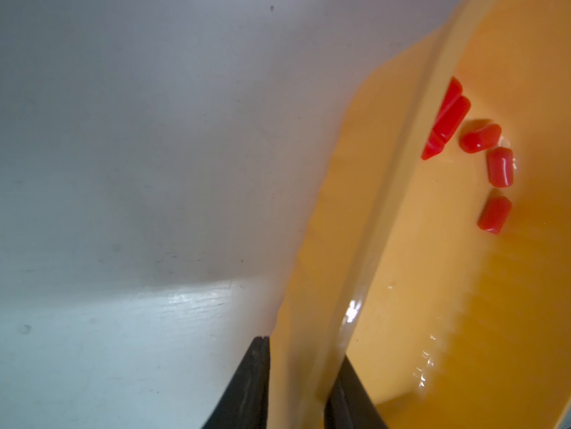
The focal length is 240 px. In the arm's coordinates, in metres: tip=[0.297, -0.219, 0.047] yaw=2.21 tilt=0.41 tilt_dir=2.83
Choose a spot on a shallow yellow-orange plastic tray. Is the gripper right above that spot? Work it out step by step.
Shallow yellow-orange plastic tray: pixel (487, 315)
Going straight down, the gripper lands at: (274, 296)
Offset right in the picture ≈ 0.144 m
Offset up in the picture ≈ -0.031 m
Picture right, in the arm's axes = (cos(yaw), sin(yaw)) = (cos(2.21), sin(2.21)) = (-0.597, 0.803)
Picture up, in the arm's axes = (-sin(yaw), cos(yaw)) = (-0.803, -0.597)
Move = offset right × picture right + offset up × picture up = 0.144 × (-0.597, 0.803) + (-0.031) × (-0.803, -0.597) = (-0.061, 0.134) m
Goal = tip + move = (0.297, -0.219) + (-0.061, 0.134) = (0.236, -0.085) m
Distance to move = √((-0.061)² + 0.134²) = 0.147 m
Lined up (within 0.02 m)? 0.147 ≥ 0.02, so no
